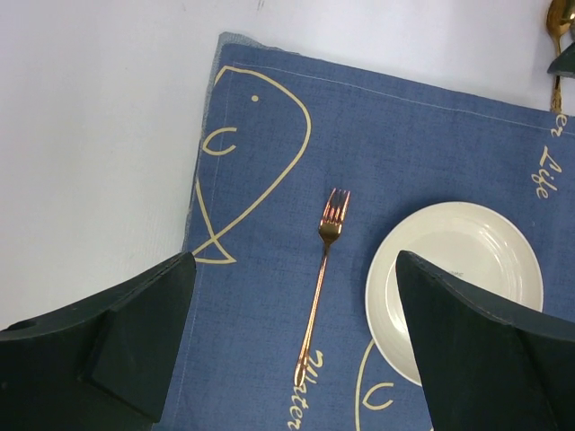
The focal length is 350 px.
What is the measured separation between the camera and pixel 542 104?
0.40m

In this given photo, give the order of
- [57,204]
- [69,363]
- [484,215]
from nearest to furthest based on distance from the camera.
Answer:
[69,363], [57,204], [484,215]

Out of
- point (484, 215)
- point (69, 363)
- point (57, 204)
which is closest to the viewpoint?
point (69, 363)

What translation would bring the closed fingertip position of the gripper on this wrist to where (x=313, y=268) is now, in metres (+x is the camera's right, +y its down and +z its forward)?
(0.021, 0.036, 0.222)

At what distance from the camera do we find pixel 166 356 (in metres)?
0.12

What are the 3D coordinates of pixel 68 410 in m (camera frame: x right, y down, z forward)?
(-0.046, 0.040, 0.071)

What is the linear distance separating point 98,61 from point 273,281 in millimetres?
287

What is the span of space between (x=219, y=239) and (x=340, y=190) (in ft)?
0.45

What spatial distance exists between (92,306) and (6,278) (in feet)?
1.13

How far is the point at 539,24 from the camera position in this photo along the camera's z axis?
0.40m

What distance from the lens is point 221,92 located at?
36.1 centimetres

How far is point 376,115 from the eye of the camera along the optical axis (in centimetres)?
37.9

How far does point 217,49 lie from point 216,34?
0.056 ft

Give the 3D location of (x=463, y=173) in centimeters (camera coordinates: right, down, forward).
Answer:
(19.1, -4.7, 39.0)

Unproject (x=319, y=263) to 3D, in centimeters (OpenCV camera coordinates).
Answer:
(2.9, 5.0, 37.3)

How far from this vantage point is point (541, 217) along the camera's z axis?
0.40 m

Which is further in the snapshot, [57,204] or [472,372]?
[57,204]

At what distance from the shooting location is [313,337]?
372 mm

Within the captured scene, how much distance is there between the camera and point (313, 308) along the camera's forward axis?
0.37 m

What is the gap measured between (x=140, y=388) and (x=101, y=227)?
29.6 cm

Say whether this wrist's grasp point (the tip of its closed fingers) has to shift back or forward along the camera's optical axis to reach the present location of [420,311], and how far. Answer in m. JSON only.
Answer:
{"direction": "back", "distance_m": 0.029}

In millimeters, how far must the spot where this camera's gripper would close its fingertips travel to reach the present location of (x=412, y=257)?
48

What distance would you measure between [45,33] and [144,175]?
17.1cm

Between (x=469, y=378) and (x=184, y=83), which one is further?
(x=184, y=83)

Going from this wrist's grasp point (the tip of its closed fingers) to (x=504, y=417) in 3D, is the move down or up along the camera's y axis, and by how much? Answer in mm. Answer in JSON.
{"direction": "down", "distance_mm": 24}

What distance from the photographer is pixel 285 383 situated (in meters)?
0.37

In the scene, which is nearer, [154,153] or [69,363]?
[69,363]
